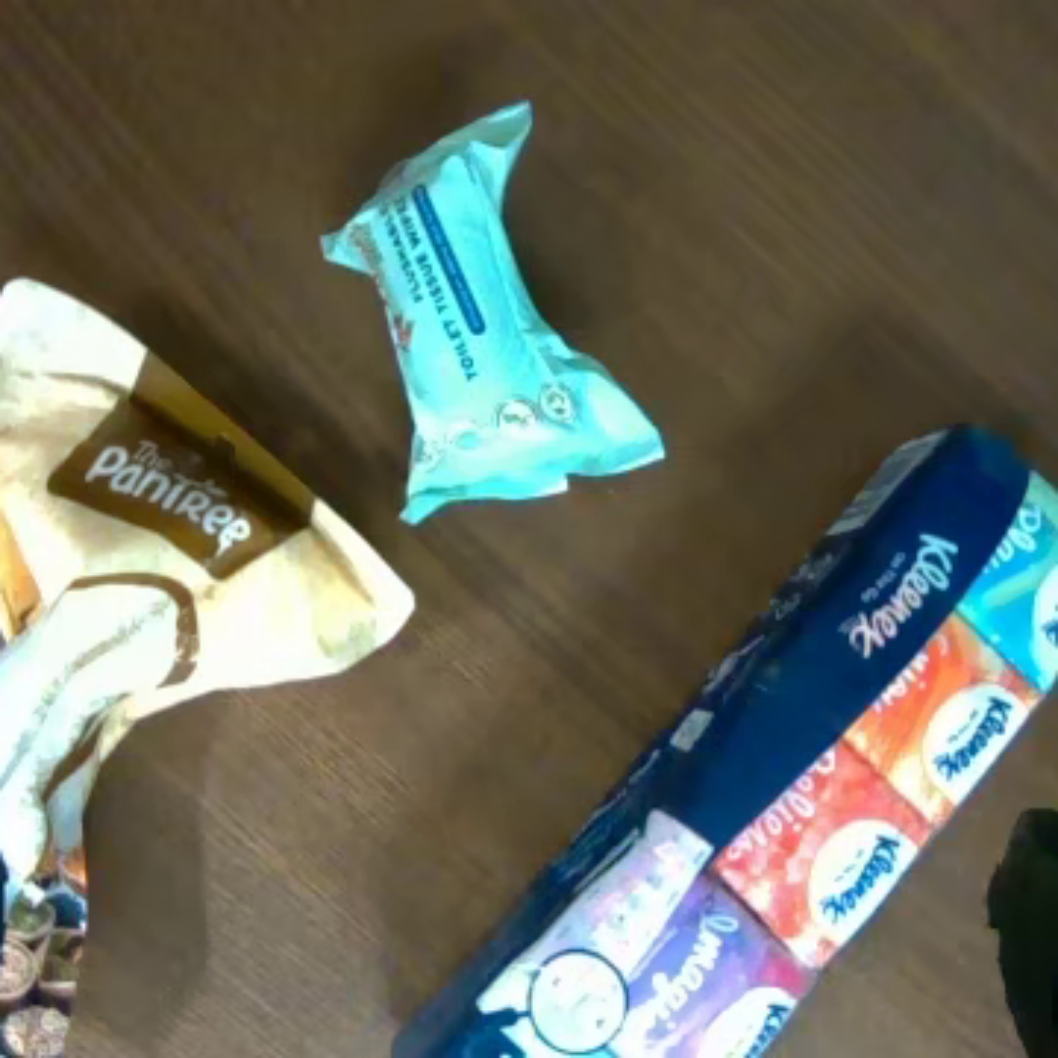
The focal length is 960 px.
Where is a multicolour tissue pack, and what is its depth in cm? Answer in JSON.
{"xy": [742, 853], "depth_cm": 26.7}
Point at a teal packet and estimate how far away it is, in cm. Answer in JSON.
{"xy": [524, 415], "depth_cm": 28.4}
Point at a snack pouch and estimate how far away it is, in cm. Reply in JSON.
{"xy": [192, 586], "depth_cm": 27.1}
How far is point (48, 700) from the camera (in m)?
0.259
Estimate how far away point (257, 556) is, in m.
0.280
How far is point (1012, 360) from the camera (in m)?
0.361
